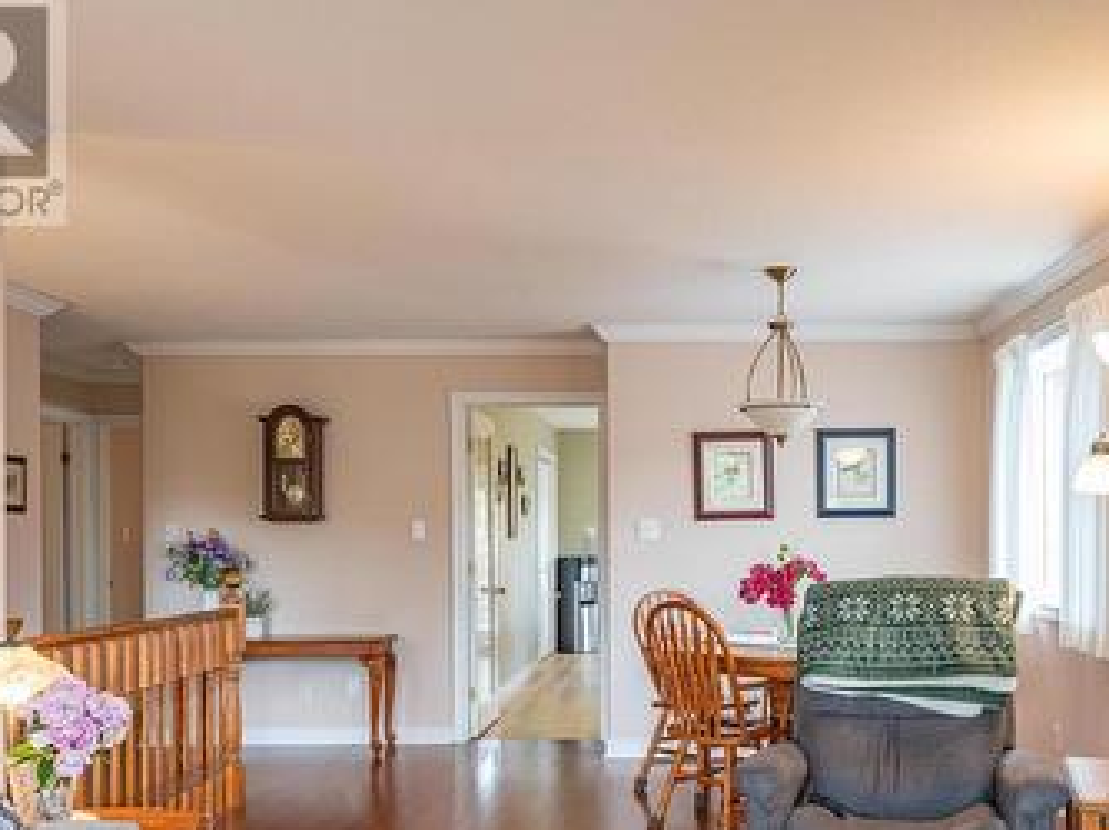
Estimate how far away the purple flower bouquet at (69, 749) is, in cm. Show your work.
Opposite edges: (121, 696), (33, 815)
Actual span: about 32.4 cm
Apparent span = sqrt((121 - 33)^2 + (815 - 696)^2) = 148 px
Focal length: about 1090 px
Distance from the camera = focal length * actual span / apparent span = 1090 * 32.4 / 148 = 238.6 cm
